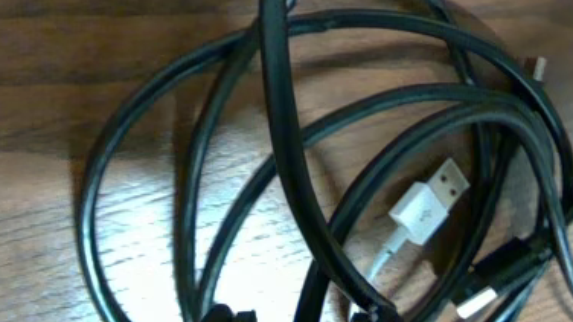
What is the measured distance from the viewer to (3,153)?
0.368 feet

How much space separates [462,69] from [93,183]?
0.346 ft

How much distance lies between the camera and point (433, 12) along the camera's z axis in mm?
136

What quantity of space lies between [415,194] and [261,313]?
0.190ft

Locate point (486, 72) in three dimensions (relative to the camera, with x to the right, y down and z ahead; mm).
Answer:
(61, -27, 148)

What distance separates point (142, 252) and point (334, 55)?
0.072 metres

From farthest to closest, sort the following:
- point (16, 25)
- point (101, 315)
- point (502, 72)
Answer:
point (502, 72) → point (101, 315) → point (16, 25)

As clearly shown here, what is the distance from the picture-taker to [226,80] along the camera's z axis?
121 mm

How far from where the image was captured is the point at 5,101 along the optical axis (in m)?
0.109

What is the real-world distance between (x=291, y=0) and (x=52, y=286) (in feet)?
0.300

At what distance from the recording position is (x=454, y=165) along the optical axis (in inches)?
6.01

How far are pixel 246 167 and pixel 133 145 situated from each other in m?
0.029

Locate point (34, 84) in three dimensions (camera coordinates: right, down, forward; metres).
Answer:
(-0.055, -0.017, 0.110)

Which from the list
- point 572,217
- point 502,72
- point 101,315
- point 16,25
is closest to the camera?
point 16,25

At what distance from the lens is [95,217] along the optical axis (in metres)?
0.122

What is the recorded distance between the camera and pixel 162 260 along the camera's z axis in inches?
5.17

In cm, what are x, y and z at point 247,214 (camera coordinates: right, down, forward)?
(-1.0, 1.4, 13.5)

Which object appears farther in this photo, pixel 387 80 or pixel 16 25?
pixel 387 80

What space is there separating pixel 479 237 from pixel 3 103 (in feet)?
0.453

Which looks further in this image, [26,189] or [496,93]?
[496,93]

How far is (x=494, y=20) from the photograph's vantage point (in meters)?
0.145

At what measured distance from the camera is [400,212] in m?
0.148

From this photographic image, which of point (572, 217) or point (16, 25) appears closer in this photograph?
point (16, 25)
